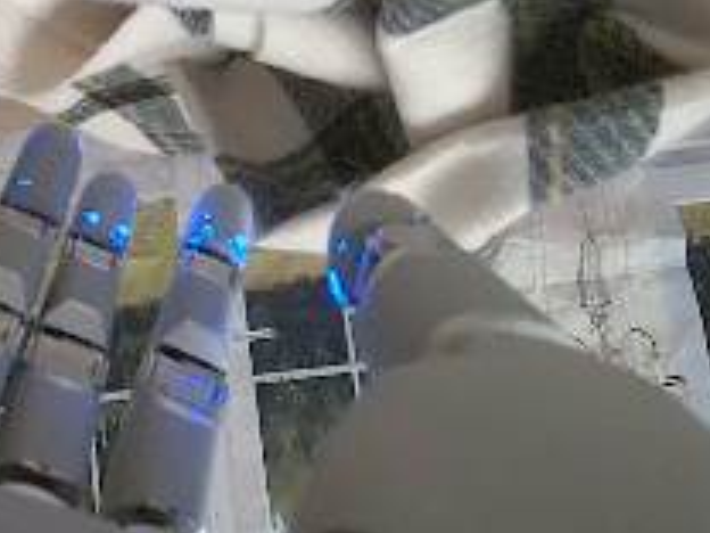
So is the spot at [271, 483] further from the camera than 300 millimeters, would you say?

Yes.

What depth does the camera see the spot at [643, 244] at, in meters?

About 0.668 meters from the camera.

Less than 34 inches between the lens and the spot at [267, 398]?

Yes.

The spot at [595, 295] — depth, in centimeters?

64.7 centimeters or so.

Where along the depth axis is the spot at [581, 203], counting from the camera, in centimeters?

65.4 centimeters or so.

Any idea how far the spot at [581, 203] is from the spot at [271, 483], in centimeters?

Straight line: 30.3 centimeters.

